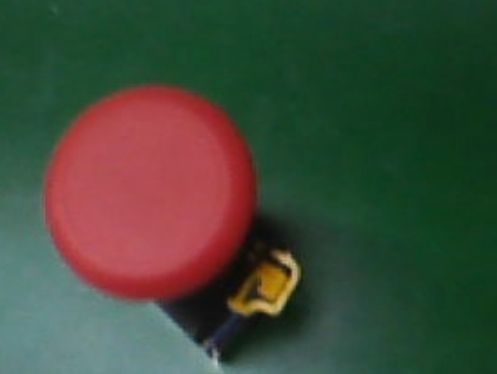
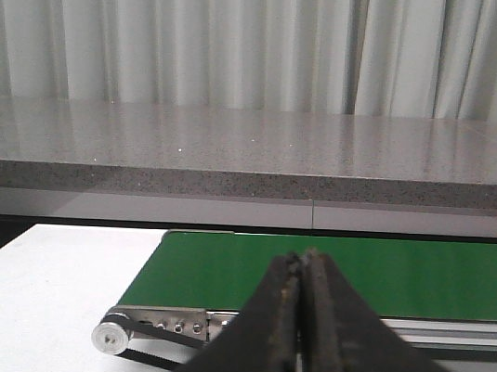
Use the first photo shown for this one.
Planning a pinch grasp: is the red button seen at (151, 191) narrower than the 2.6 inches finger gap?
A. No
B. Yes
B. Yes
